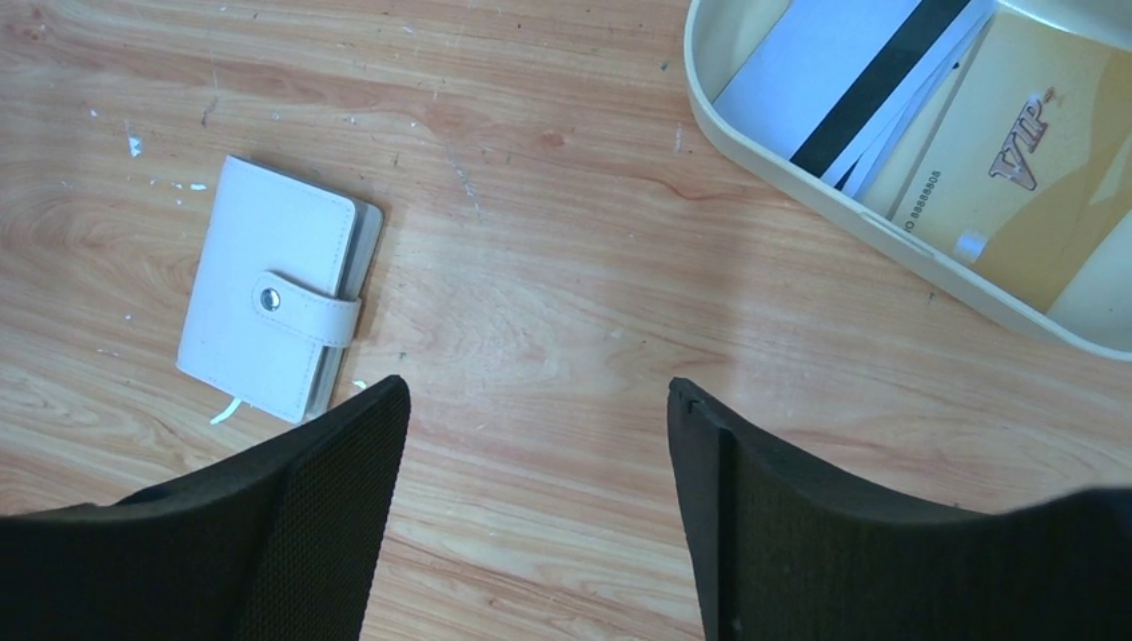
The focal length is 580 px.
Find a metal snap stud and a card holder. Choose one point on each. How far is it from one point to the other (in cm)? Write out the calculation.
Metal snap stud: at (268, 299), depth ≈ 25.3 cm
Card holder: at (293, 234), depth ≈ 24.8 cm
Offset across the image ≈ 3.1 cm
Depth offset = 25.3 - 24.8 = 0.5 cm
Distance = √(offset across the image² + depth offset²) = √(3.1² + 0.5²) = 3.1 cm
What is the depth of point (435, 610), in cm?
26.9
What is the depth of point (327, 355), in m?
0.256
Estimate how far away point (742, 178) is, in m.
0.226
